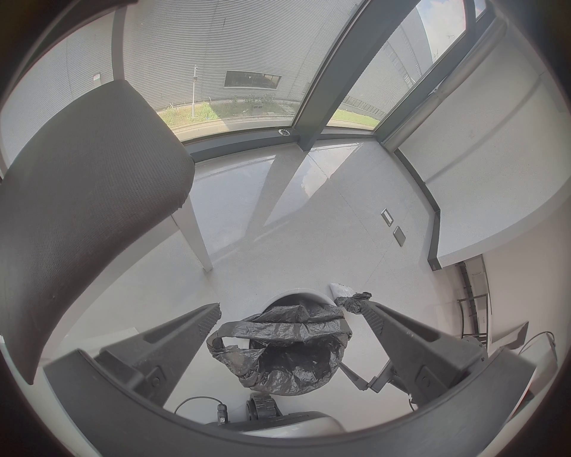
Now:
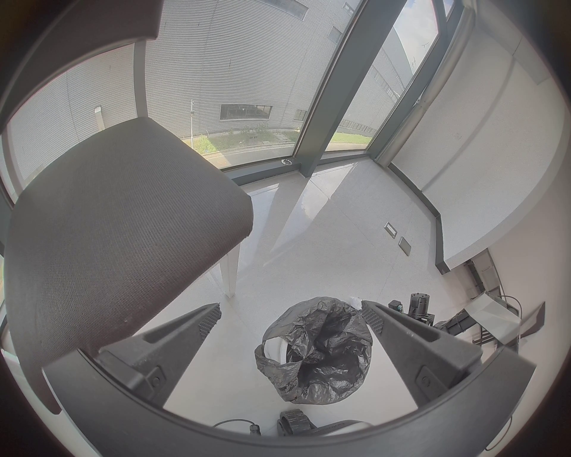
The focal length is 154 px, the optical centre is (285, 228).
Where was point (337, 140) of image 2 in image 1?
[345, 119]
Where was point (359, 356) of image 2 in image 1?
[332, 353]
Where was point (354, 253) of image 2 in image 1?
[345, 237]
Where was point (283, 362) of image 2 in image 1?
[245, 348]
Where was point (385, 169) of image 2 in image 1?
[391, 154]
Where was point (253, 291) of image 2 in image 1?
[233, 266]
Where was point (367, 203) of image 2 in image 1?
[366, 187]
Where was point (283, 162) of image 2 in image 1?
[280, 131]
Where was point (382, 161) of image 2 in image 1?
[388, 146]
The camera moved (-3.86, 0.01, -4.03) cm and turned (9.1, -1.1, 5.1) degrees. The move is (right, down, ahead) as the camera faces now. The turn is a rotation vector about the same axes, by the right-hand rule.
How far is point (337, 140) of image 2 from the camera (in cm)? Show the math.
Same point in image 1: (345, 119)
Lens distortion: too large to triangulate
Estimated depth ≈ 126.7 cm
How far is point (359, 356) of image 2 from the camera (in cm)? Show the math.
Same point in image 1: (332, 353)
Lens distortion: too large to triangulate
Estimated depth ≈ 27.8 cm
